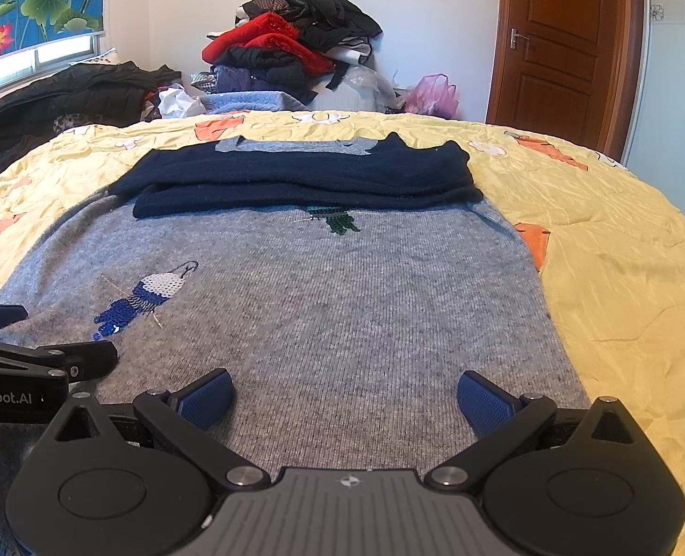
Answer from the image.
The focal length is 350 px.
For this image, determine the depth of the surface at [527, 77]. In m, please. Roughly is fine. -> 1.7
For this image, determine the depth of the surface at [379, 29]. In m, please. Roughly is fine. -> 1.8
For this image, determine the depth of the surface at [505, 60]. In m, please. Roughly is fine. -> 1.7
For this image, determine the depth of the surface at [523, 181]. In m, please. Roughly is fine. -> 0.4
